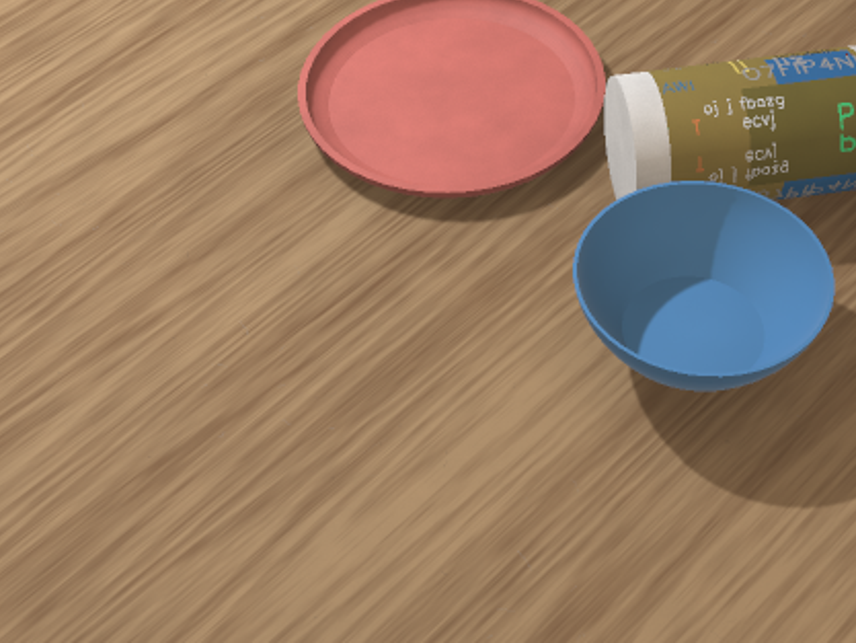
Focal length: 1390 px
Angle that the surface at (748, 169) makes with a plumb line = 14 deg
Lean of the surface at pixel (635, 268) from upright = 37 deg
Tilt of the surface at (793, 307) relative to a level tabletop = 57 deg
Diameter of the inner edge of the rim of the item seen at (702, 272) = 0.099 meters
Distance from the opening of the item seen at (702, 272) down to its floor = 0.037 meters
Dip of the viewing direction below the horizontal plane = 51 deg
